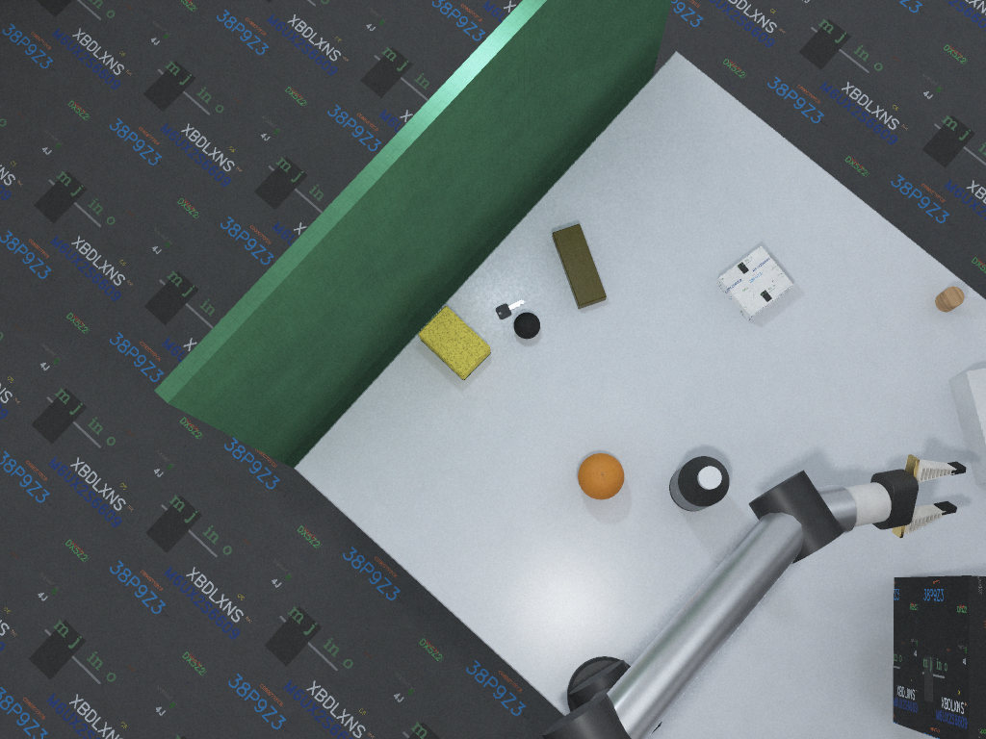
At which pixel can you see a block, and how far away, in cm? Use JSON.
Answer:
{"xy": [579, 266], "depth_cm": 181.4}

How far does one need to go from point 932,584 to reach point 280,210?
1.714m

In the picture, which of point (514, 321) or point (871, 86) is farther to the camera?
point (871, 86)

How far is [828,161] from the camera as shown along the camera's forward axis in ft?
9.041

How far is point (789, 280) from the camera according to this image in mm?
1796

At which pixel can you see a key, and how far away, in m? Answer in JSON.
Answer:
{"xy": [507, 309], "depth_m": 1.826}

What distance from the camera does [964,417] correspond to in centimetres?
176.0

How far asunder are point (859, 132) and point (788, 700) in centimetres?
151.1

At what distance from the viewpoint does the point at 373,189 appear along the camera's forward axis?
1319mm

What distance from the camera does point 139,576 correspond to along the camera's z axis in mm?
2629

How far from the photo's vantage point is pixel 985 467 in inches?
67.67

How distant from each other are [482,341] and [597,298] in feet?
0.599

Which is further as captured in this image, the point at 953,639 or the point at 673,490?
the point at 673,490

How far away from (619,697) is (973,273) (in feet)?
5.770

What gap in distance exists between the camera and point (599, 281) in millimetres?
1809

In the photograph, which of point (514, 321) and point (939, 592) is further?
point (514, 321)

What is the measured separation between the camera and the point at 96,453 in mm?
2679

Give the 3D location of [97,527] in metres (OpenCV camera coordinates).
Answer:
(-0.861, 0.345, 2.650)

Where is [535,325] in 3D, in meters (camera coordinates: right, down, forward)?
(0.063, -0.064, 1.789)
